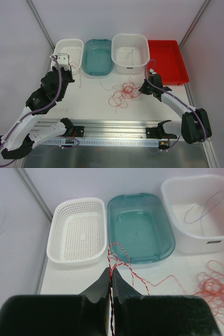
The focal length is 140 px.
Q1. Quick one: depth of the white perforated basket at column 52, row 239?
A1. ~581mm

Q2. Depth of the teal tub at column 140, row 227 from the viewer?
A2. ~661mm

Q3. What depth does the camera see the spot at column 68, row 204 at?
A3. ~685mm

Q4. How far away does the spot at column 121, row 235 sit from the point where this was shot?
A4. ~648mm

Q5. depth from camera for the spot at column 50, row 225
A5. ~777mm

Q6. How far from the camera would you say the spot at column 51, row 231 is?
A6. ~584mm

